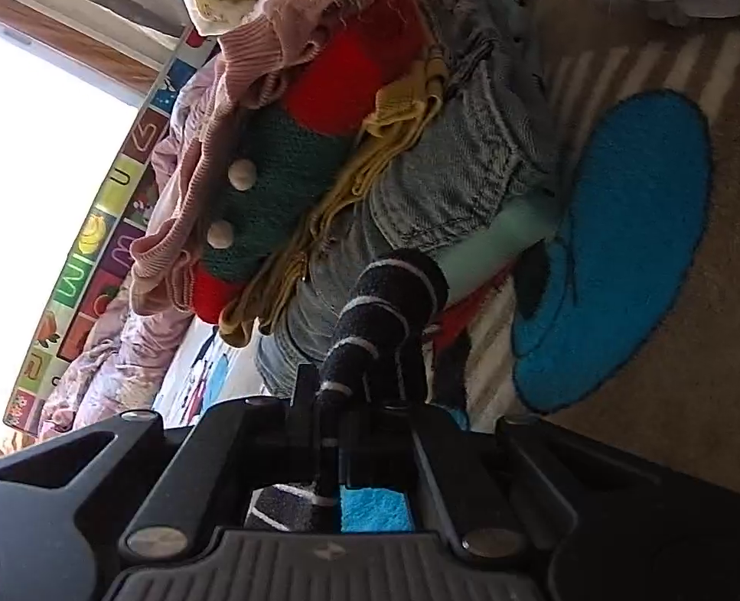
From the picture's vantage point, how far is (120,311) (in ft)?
5.269

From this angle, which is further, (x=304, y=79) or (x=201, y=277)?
(x=201, y=277)

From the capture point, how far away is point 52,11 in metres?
1.415

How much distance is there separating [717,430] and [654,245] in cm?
5.8

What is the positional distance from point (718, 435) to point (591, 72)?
6.23 inches

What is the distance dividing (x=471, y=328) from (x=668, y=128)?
103 millimetres

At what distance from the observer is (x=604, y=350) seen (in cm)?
14.3

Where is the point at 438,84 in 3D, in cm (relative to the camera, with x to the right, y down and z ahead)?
(2.4, -7.2, 18.2)

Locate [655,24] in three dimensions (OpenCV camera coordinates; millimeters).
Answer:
(108, -98, 173)

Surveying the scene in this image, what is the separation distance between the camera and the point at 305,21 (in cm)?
16.9

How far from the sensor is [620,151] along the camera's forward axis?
0.170 m

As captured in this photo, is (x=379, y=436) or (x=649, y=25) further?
(x=649, y=25)

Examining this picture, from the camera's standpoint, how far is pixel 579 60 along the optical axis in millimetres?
216

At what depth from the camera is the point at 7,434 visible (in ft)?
5.841

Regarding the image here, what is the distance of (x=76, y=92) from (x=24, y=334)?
859 mm

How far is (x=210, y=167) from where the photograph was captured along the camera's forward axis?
0.207 m

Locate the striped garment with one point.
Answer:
(387, 308)

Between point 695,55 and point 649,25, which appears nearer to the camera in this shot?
point 695,55
